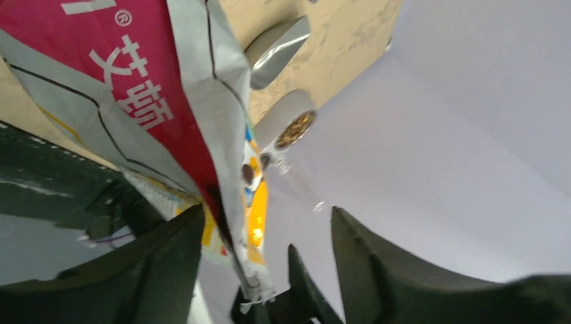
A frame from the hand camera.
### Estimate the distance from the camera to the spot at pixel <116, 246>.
650 millimeters

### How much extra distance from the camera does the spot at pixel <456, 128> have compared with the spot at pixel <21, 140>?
541 millimeters

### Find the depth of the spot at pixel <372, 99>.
919 millimeters

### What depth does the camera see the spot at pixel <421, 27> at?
782 millimeters

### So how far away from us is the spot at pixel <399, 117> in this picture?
894 millimeters

